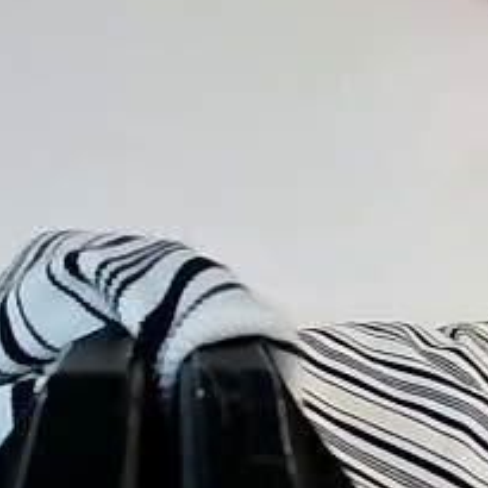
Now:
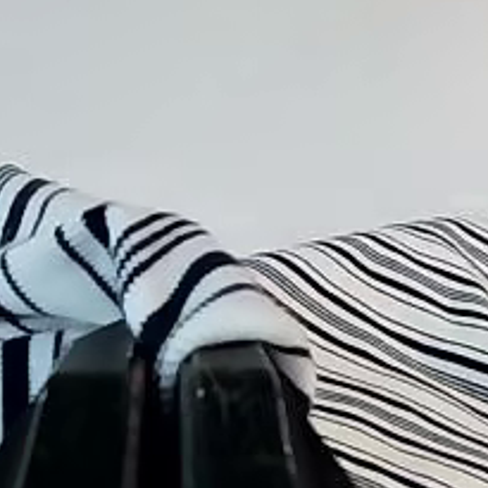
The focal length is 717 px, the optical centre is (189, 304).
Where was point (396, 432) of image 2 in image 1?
hidden
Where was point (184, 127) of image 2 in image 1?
[97, 188]
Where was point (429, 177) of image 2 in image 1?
[339, 228]
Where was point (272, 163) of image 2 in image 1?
[183, 220]
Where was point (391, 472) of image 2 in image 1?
out of view
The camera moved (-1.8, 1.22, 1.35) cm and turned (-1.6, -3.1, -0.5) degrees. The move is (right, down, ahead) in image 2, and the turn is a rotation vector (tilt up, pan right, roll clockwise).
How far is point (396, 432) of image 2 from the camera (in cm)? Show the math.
In image 1: hidden, so can't triangulate
Depth ≈ 22.0 cm
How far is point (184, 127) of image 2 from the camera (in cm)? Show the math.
In image 1: (97, 188)
Lens distortion: small
Without the rotation = (97, 188) rotated by (1.6, 3.1, 0.5) degrees = (137, 167)
Parallax in x = 137 - 184 = -47 px
Pixels from centre = 137 - 189 = -52 px
Depth = (focal length * move right - pixels from centre * move ahead) / parallax = (717 * (-1.8) - (-52) * 1.35) / (-47) = (-1290.6 - (-70.2)) / (-47) = -1220.4 / (-47) = 26.0 cm
